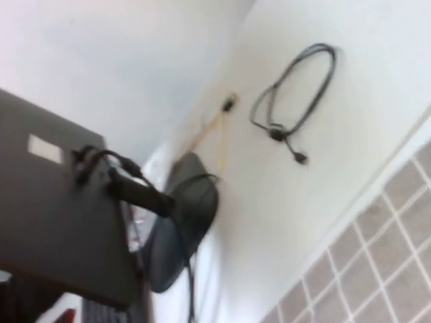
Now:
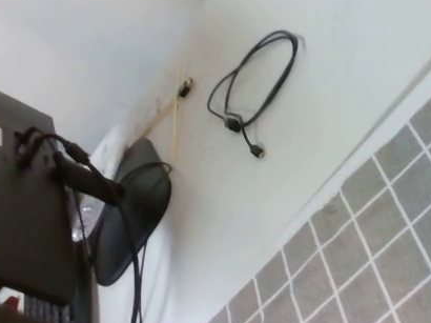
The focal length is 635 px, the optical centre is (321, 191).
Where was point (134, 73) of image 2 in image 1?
[178, 91]
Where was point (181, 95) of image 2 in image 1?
[225, 109]
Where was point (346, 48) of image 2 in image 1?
[383, 57]
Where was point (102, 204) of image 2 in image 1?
[154, 216]
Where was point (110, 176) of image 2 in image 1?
[161, 189]
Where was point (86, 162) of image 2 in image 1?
[140, 176]
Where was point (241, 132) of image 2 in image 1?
[284, 141]
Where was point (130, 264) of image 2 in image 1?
[184, 271]
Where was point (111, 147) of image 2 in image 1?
[161, 162]
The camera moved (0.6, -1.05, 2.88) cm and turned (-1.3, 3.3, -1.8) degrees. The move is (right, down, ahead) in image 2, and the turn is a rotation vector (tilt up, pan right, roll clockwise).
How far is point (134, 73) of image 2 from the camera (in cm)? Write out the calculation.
Same point in image 1: (178, 91)
Lens distortion: small
Without the rotation = (178, 91) rotated by (1.3, -3.3, 1.8) degrees = (142, 69)
Disparity in x = 142 - 134 = 8 px, too small to triangulate
Estimated depth ≈ 112.6 cm
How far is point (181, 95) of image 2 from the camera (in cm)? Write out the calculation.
Same point in image 1: (225, 109)
Lens distortion: small
Without the rotation = (225, 109) rotated by (1.3, -3.3, 1.8) degrees = (190, 90)
Disparity in x = 190 - 181 = 9 px, too small to triangulate
Estimated depth ≈ 89.7 cm
